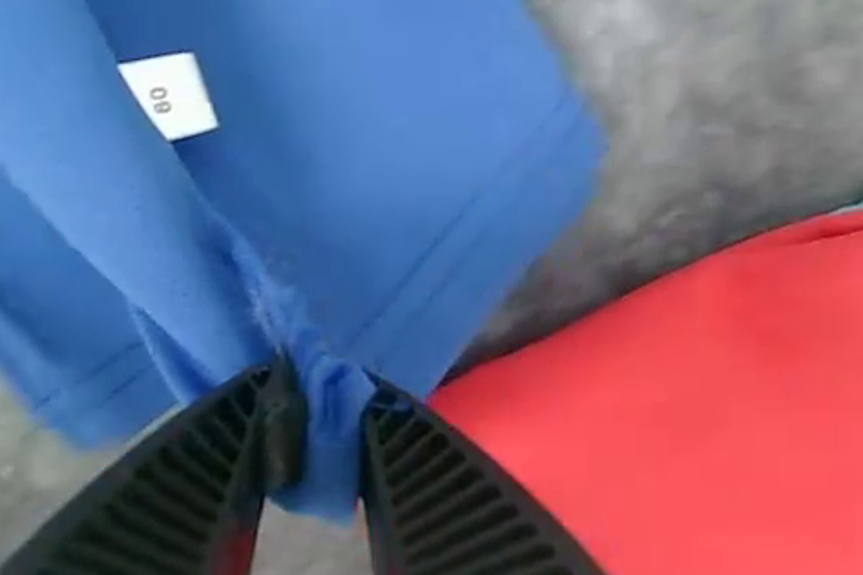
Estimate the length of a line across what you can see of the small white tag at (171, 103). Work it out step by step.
Physical size ≈ 1.8 cm
Endpoints: (155, 58), (183, 137)
Size in the image = √((183 - 155)² + (137 - 58)²) = 84 px
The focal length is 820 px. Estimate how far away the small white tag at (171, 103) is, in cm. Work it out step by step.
Distance from the camera = focal length × physical size / size in the image = 820 × 1.8 / 84 = 17.6 cm
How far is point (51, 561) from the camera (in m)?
0.084
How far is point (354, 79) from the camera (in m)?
0.187
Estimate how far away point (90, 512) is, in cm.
9.1
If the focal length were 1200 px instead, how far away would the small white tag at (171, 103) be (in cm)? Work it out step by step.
Distance from the camera = focal length × physical size / size in the image = 1200 × 1.8 / 84 = 25.7 cm
